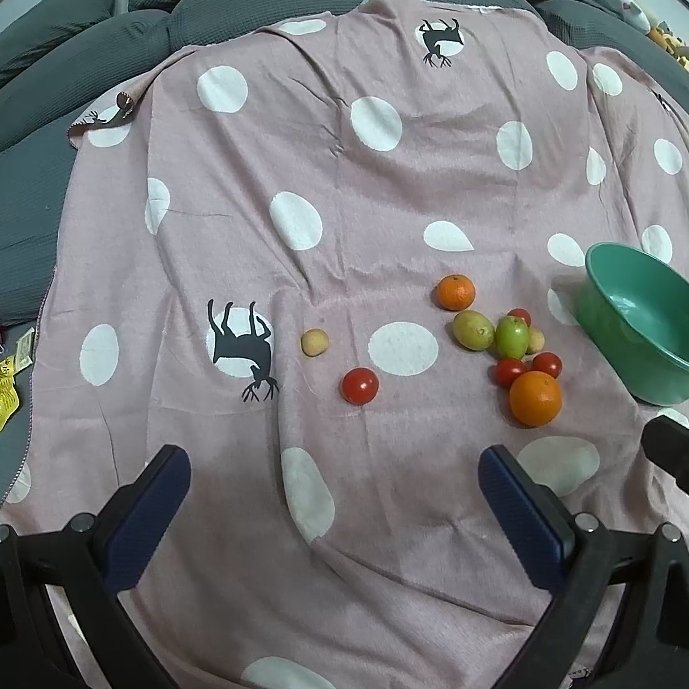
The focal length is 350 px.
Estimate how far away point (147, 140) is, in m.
0.312
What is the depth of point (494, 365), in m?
0.302
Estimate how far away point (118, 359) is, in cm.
31.4
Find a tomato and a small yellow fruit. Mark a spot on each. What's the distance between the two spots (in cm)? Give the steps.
Tomato: at (360, 384), depth ≈ 27.9 cm
Small yellow fruit: at (313, 341), depth ≈ 32.4 cm
Gap in the image plane ≈ 5.5 cm
Depth gap = 32.4 - 27.9 = 4.5 cm
Straight-line distance = √(gap in the image plane² + depth gap²) = √(5.5² + 4.5²) = 7.1 cm
